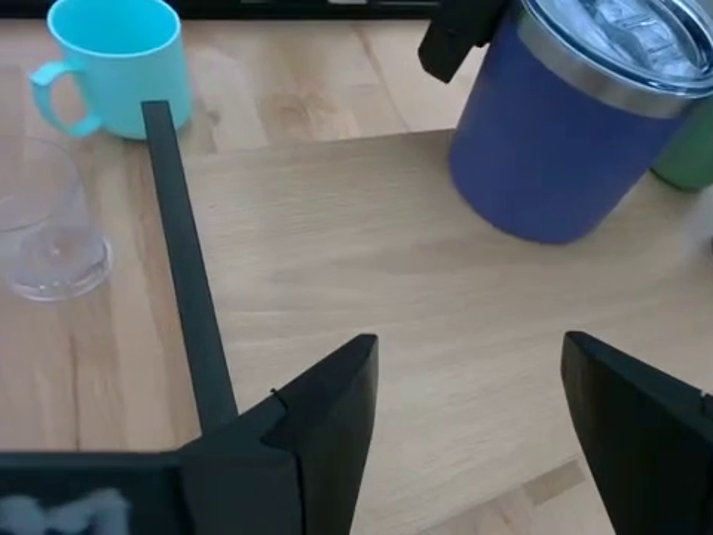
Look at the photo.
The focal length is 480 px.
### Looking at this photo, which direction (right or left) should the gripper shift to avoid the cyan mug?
right

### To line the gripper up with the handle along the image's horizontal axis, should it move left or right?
left

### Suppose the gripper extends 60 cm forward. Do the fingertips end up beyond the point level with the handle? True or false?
true

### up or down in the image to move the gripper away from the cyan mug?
down

